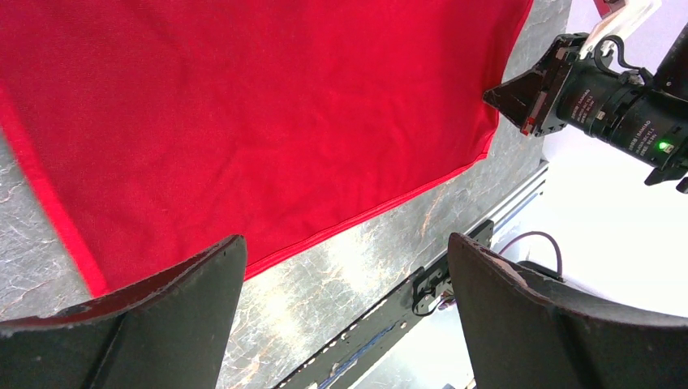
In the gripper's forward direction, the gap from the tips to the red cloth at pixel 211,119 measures 110 mm.
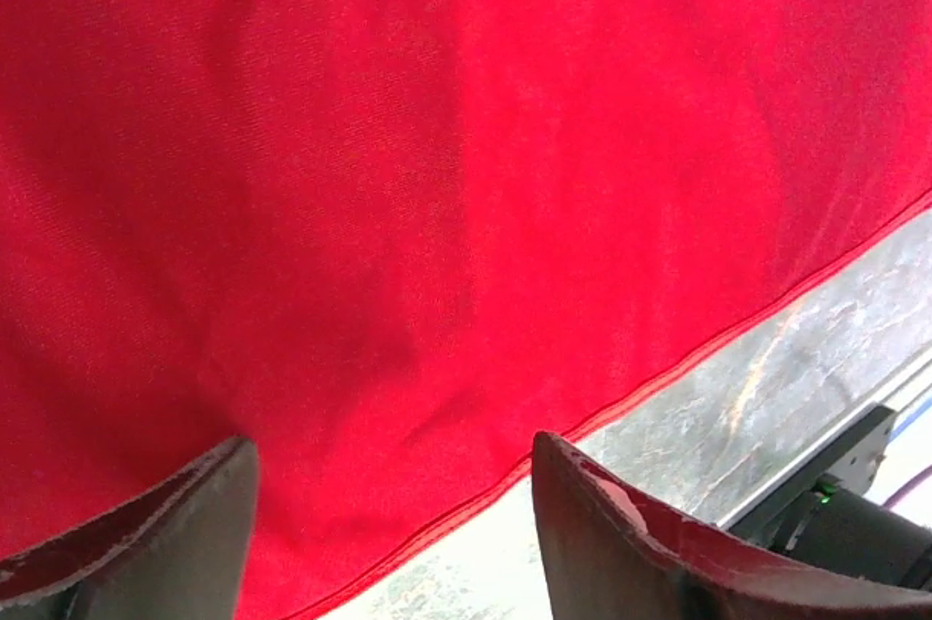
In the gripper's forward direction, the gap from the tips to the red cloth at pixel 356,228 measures 35 mm.
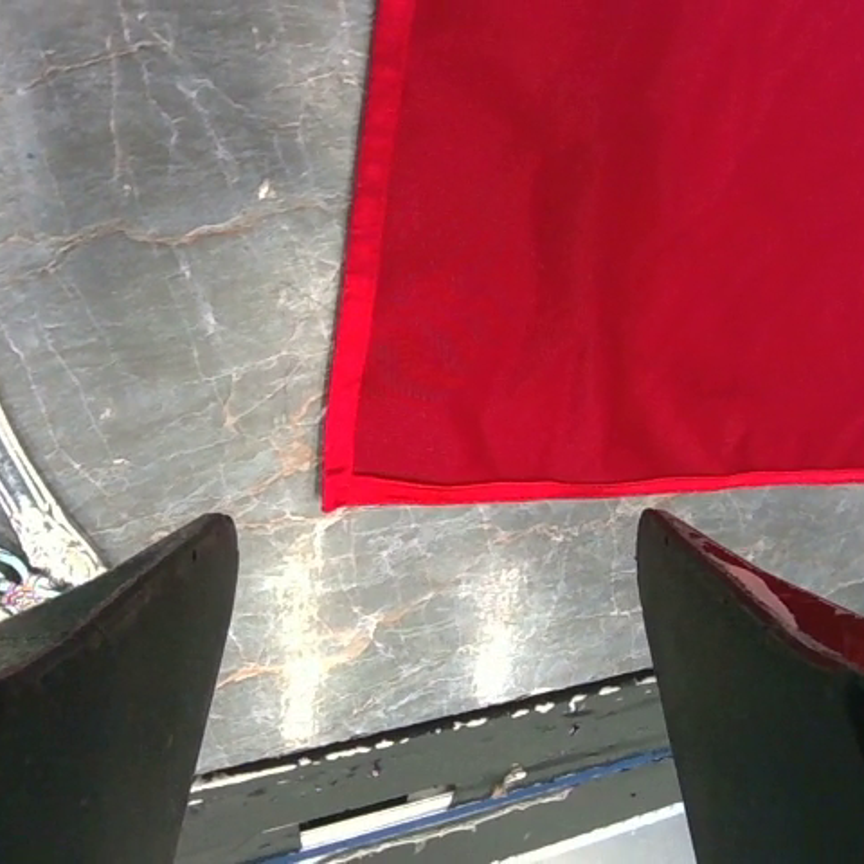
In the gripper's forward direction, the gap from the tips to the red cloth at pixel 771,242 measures 126 mm.
